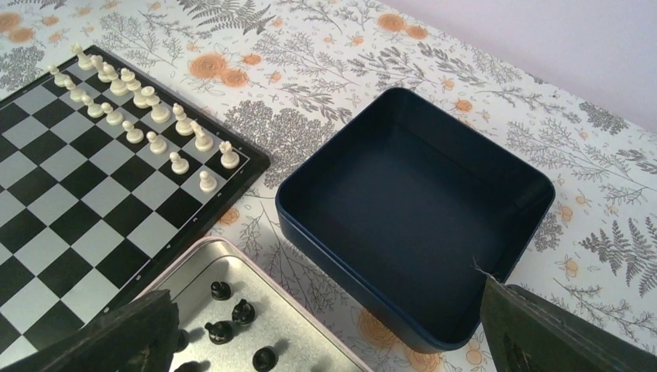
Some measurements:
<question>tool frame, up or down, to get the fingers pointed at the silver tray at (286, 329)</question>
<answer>Move down.</answer>
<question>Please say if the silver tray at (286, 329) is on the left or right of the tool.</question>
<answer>Left, I think.</answer>
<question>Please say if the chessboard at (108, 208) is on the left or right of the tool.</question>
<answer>Left, I think.</answer>
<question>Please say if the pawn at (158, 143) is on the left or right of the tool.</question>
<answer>Left, I think.</answer>
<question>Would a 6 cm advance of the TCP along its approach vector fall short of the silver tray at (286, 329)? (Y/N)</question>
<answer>Y</answer>
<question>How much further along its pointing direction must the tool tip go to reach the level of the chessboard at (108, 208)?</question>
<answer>The chessboard at (108, 208) is 188 mm ahead.</answer>
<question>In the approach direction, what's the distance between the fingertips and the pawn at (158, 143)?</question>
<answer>It's 245 mm.</answer>
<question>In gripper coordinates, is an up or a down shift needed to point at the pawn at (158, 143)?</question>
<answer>In the gripper frame, pointing straight at the pawn at (158, 143) requires the gripper to move down.</answer>
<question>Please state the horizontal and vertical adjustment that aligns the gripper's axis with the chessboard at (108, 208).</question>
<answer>Shift 211 mm to the left and 75 mm down.</answer>
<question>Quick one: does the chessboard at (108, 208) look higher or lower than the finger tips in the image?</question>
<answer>The chessboard at (108, 208) is higher in the image.</answer>
